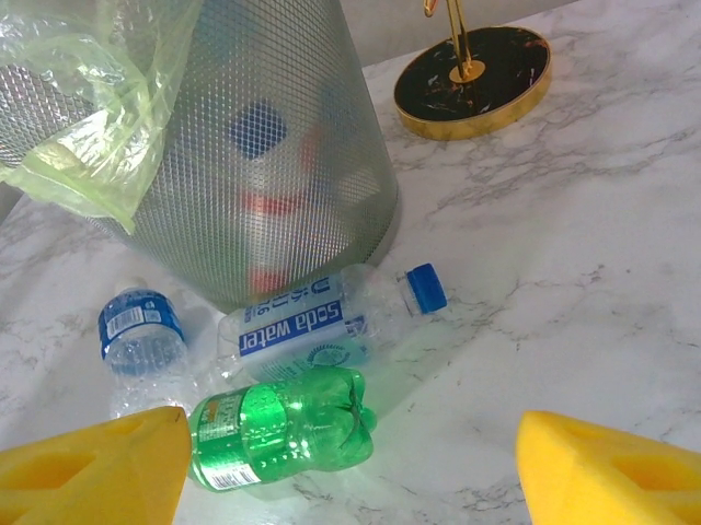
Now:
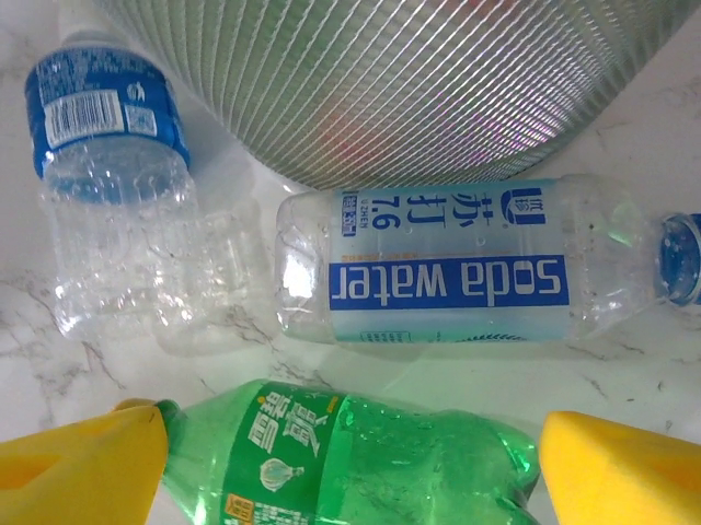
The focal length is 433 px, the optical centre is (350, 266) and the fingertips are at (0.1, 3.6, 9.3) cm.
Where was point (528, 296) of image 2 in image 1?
[325, 321]
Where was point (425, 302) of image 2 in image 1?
[281, 338]
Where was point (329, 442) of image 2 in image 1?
[242, 410]
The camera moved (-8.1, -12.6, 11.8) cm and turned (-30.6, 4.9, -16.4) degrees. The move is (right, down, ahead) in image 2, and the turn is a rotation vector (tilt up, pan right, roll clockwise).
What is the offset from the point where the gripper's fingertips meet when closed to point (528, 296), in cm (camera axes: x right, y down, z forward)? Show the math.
Match in image 1: (325, 321)
Lens distortion: small
Without the rotation = (325, 321) rotated by (30.6, -4.9, 16.4) degrees = (303, 65)
Parallax in y = 65 - 296 = -231 px
Pixels from centre = 65 - 266 = -201 px
Depth = (focal length * move down - pixels from centre * move ahead) / parallax = (433 * (-12.6) - (-201) * 11.8) / (-231) = (-5455.8 - (-2371.8)) / (-231) = -3084 / (-231) = 13.4 cm
Right of the camera = (x - centre x) * depth / focal length = (528 - 350) * 13.4 / 433 = 5.5 cm
Down from the camera = (y - centre y) * depth / focal length = (296 - 266) * 13.4 / 433 = 0.9 cm
Offset = (right, down, depth) - fingertips = (5.5, 0.9, 13.4) - (0.1, 3.6, 9.3) = (5.4, -2.7, 4.1) cm
If I closed now, would that point be between the fingertips? no
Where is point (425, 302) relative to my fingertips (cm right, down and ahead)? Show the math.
Match in image 1: (281, 338)
Lens distortion: small
Without the rotation = (281, 338) rotated by (30.6, -4.9, 16.4) degrees = (252, 69)
Parallax in y = 69 - 302 = -233 px
Pixels from centre = 69 - 266 = -197 px
Depth = (focal length * move down - pixels from centre * move ahead) / parallax = (433 * (-12.6) - (-197) * 11.8) / (-233) = (-5455.8 - (-2324.6)) / (-233) = -3131.2 / (-233) = 13.4 cm
Right of the camera = (x - centre x) * depth / focal length = (425 - 350) * 13.4 / 433 = 2.3 cm
Down from the camera = (y - centre y) * depth / focal length = (302 - 266) * 13.4 / 433 = 1.1 cm
Offset = (right, down, depth) - fingertips = (2.3, 1.1, 13.4) - (0.1, 3.6, 9.3) = (2.2, -2.5, 4.1) cm
If I closed now, would that point be between the fingertips? no
